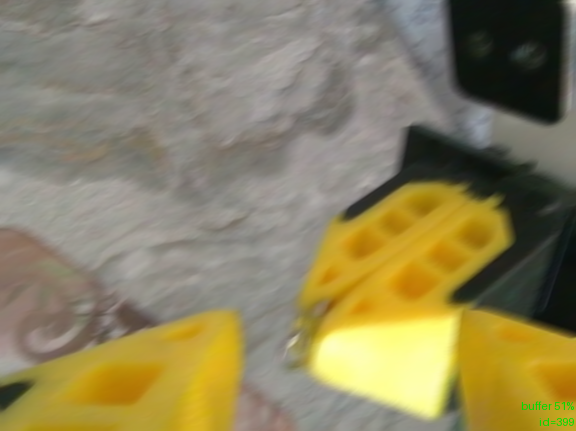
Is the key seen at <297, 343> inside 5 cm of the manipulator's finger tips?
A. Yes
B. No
A
